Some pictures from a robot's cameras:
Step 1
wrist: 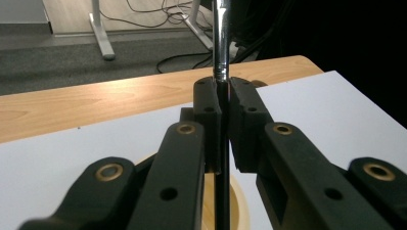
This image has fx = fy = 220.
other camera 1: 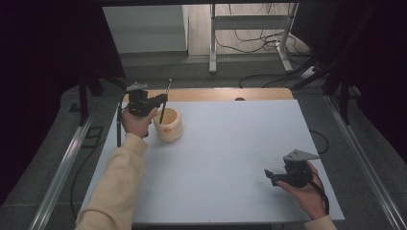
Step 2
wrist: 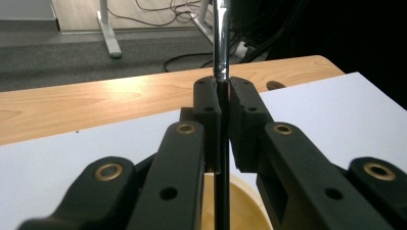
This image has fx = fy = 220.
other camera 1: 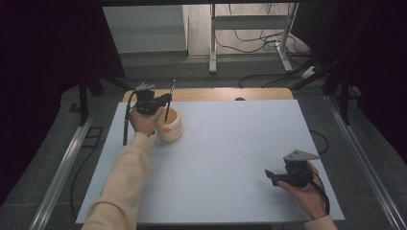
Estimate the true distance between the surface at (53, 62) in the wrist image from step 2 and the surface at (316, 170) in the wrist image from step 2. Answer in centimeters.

A string stretched from the surface at (53, 62) in the wrist image from step 2 to the surface at (316, 170) in the wrist image from step 2 would measure 150.4 cm.

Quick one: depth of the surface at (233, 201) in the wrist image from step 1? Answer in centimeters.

The estimated depth of the surface at (233, 201) in the wrist image from step 1 from the camera is 16.5 cm.

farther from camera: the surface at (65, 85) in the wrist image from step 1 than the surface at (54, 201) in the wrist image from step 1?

Yes.

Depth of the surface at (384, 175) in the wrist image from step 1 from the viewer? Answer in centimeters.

Relative to the camera, the surface at (384, 175) in the wrist image from step 1 sits at a depth of 6.2 cm.

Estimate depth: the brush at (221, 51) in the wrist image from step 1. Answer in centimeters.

Looking through the camera, the brush at (221, 51) in the wrist image from step 1 is about 10.7 cm away.

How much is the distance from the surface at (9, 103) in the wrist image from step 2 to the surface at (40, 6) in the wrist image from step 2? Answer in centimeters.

The surface at (9, 103) in the wrist image from step 2 and the surface at (40, 6) in the wrist image from step 2 sit about 148.4 cm from each other.

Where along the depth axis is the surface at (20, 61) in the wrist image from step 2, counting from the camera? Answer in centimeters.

Judging by eye, the surface at (20, 61) in the wrist image from step 2 is 120.1 cm from the camera.

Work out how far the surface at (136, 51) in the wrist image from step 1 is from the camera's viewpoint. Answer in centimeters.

From where the picture was taken, the surface at (136, 51) in the wrist image from step 1 is about 157.0 cm away.

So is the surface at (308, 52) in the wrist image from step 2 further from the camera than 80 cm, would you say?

Yes.

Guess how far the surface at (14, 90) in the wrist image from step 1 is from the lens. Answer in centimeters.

The z-distance from the camera to the surface at (14, 90) in the wrist image from step 1 is 110.6 cm.

